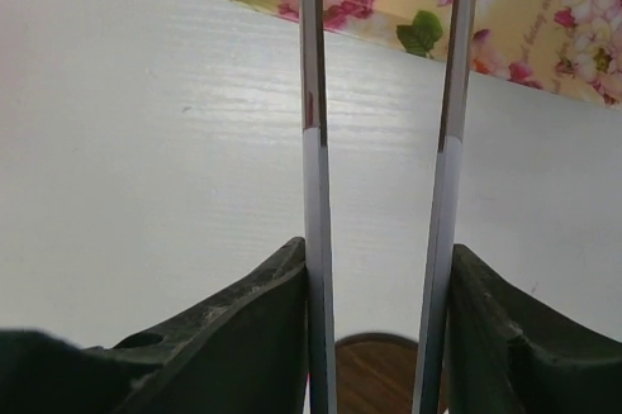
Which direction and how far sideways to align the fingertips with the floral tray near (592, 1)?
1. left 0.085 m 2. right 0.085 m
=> 2.
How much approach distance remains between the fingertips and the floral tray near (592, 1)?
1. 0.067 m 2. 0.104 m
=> 2.
